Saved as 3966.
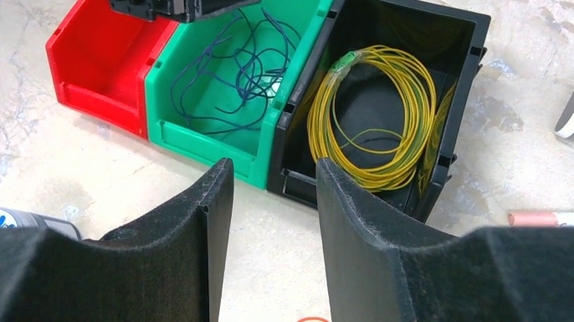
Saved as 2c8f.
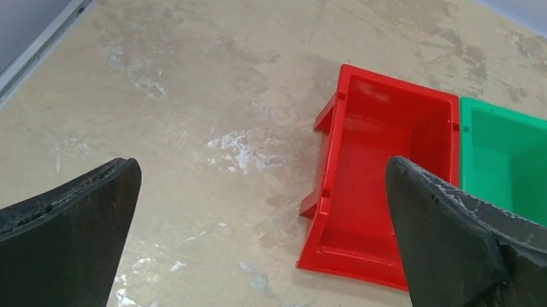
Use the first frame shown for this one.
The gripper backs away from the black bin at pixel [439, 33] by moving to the left.
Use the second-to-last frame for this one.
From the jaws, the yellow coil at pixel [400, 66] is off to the right as seen in the photo.
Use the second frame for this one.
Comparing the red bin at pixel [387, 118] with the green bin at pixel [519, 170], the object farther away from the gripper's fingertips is the green bin.
